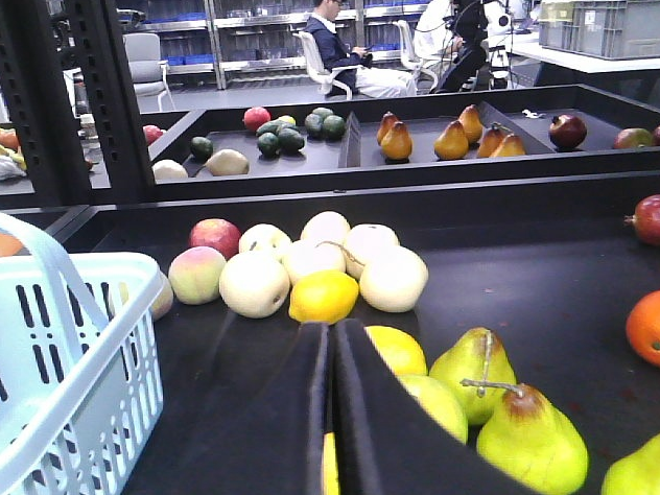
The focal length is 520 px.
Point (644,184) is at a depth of 83 centimeters.
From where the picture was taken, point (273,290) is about 62 centimeters away.
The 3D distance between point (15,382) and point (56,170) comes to 46 centimeters.
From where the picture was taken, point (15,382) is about 52 centimeters away.
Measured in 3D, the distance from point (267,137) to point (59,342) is 87 centimeters.
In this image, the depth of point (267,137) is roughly 129 centimeters.
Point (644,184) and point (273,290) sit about 63 centimeters from each other.
